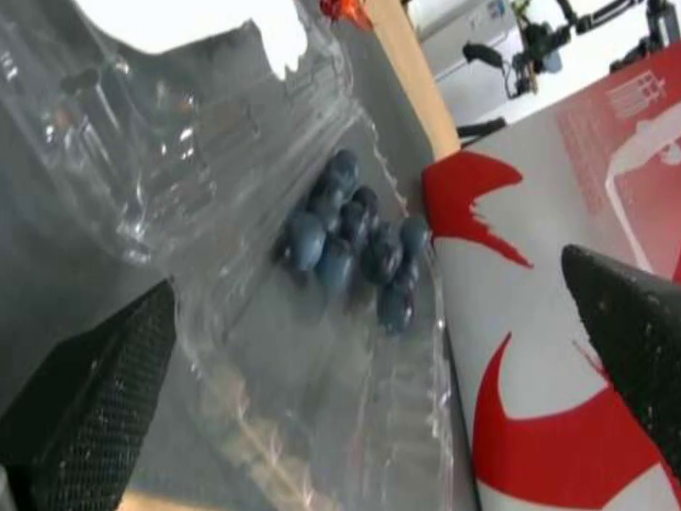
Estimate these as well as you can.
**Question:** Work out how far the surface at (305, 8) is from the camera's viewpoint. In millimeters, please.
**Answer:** About 308 mm

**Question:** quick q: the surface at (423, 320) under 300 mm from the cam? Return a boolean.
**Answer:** False

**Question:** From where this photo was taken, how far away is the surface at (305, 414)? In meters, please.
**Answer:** About 0.190 m

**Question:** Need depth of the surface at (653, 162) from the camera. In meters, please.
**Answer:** About 0.362 m

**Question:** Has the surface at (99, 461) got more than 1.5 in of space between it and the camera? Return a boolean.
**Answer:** True

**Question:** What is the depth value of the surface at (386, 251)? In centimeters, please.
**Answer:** About 24.8 cm

